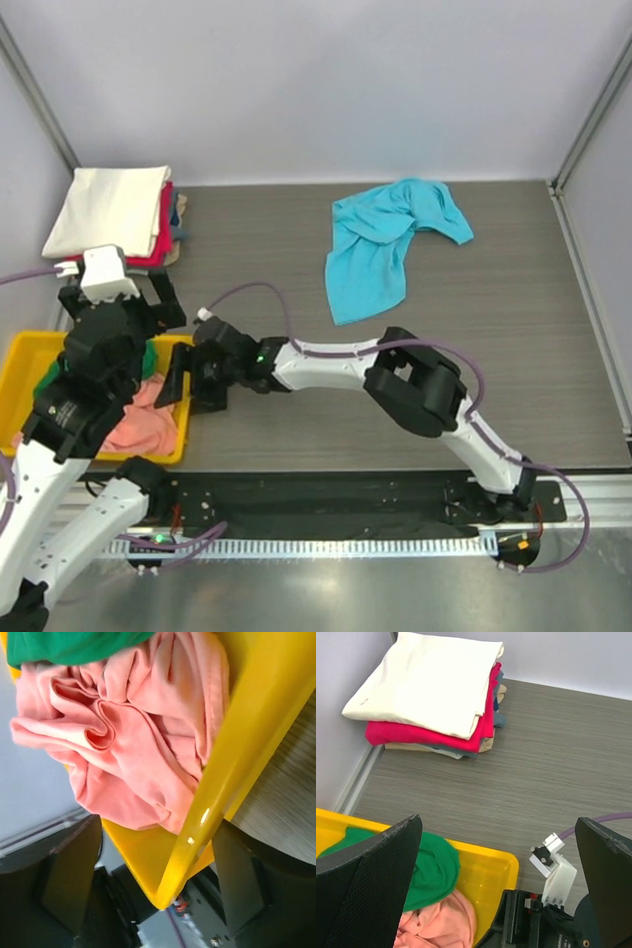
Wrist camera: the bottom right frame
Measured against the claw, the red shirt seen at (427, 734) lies left.
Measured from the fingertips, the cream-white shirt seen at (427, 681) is 0.405 metres away.
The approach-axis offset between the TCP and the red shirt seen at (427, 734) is 0.272 metres.
